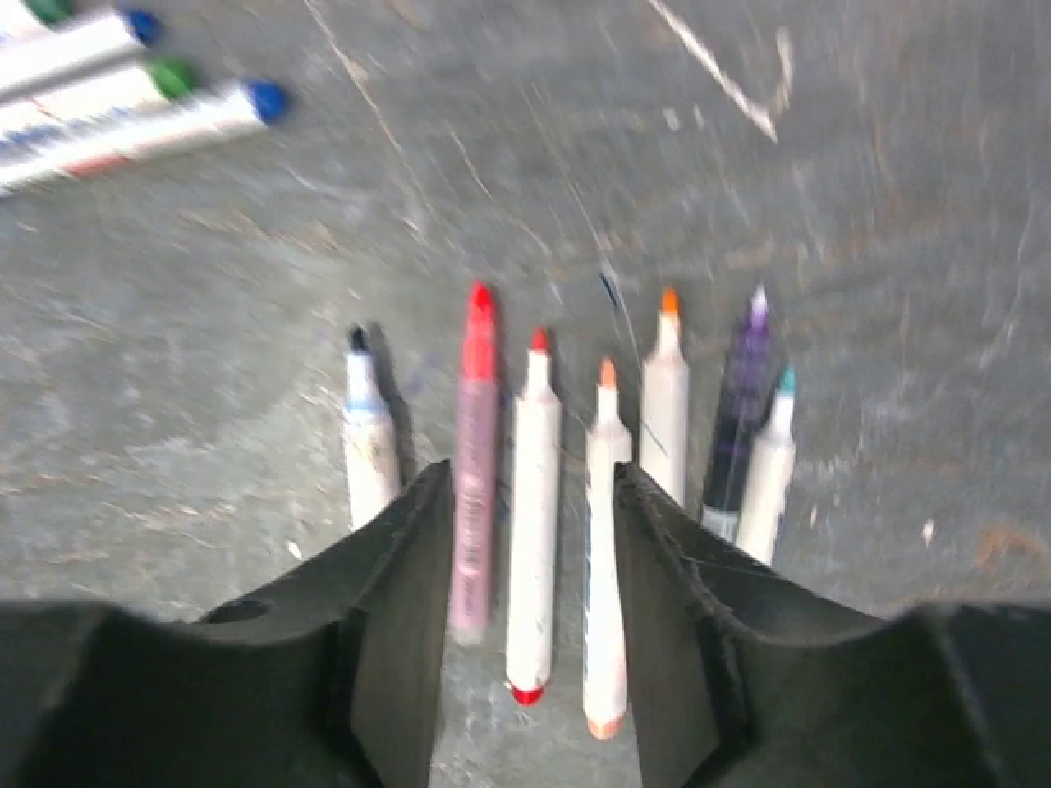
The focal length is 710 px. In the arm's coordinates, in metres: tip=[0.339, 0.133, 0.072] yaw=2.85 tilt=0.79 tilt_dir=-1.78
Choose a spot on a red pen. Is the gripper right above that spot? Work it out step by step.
Red pen: pixel (475, 452)
Spot straight below the gripper: (550, 435)
Offset right in the picture ~ -0.022 m
Offset up in the picture ~ -0.006 m
Picture right, in the arm's axes = (cos(yaw), sin(yaw)) = (cos(2.85), sin(2.85)) = (-0.958, 0.287)
Picture up, in the arm's axes = (-sin(yaw), cos(yaw)) = (-0.287, -0.958)
Move = offset right * picture right + offset up * picture up = -0.022 * (-0.958, 0.287) + (-0.006) * (-0.287, -0.958) = (0.023, -0.001) m
Goal = tip + move = (0.339, 0.133) + (0.023, -0.001) = (0.362, 0.132) m
Distance to move = sqrt(0.023**2 + (-0.001)**2) = 0.023 m
Lined up (within 0.02 m)? 0.023 >= 0.02, so no
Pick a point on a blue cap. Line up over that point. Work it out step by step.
Blue cap: pixel (266, 94)
Spot straight below the gripper: (550, 435)
Offset right in the picture ~ -0.078 m
Offset up in the picture ~ 0.095 m
Picture right, in the arm's axes = (cos(yaw), sin(yaw)) = (cos(2.85), sin(2.85)) = (-0.958, 0.287)
Picture up, in the arm's axes = (-sin(yaw), cos(yaw)) = (-0.287, -0.958)
Move = offset right * picture right + offset up * picture up = -0.078 * (-0.958, 0.287) + 0.095 * (-0.287, -0.958) = (0.047, -0.113) m
Goal = tip + move = (0.339, 0.133) + (0.047, -0.113) = (0.386, 0.020) m
Distance to move = sqrt(0.047**2 + (-0.113)**2) = 0.122 m
Already lined up (within 0.02 m)? 0.122 >= 0.02, so no
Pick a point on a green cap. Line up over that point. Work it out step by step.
Green cap: pixel (169, 73)
Spot straight below the gripper: (550, 435)
Offset right in the picture ~ -0.104 m
Offset up in the picture ~ 0.100 m
Picture right, in the arm's axes = (cos(yaw), sin(yaw)) = (cos(2.85), sin(2.85)) = (-0.958, 0.287)
Picture up, in the arm's axes = (-sin(yaw), cos(yaw)) = (-0.287, -0.958)
Move = offset right * picture right + offset up * picture up = -0.104 * (-0.958, 0.287) + 0.100 * (-0.287, -0.958) = (0.071, -0.126) m
Goal = tip + move = (0.339, 0.133) + (0.071, -0.126) = (0.410, 0.007) m
Distance to move = sqrt(0.071**2 + (-0.126)**2) = 0.145 m
Already lined up (within 0.02 m)? 0.145 >= 0.02, so no
